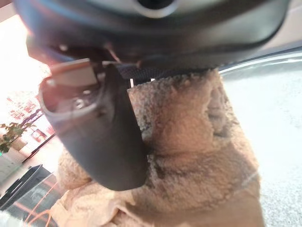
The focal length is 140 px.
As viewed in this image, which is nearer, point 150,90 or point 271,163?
point 150,90

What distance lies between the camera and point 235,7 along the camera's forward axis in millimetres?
40

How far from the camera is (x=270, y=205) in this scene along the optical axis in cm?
12.6

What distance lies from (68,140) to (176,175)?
0.180 feet

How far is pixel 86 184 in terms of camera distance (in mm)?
109

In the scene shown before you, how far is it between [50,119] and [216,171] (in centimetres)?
8.1

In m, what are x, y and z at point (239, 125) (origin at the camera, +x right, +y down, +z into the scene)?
(0.058, 0.005, 0.094)

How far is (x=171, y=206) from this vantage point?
7.3 centimetres

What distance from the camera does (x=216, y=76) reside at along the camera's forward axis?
0.074 m

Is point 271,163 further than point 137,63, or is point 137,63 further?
point 271,163

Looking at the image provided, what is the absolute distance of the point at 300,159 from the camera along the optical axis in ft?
0.465

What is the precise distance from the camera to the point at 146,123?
8.1 cm

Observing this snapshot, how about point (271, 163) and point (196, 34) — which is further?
point (271, 163)

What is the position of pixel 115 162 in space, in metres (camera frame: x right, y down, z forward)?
(-0.018, 0.022, 0.071)

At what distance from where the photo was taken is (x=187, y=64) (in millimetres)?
61

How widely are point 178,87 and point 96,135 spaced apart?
46 millimetres

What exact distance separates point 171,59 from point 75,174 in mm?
107
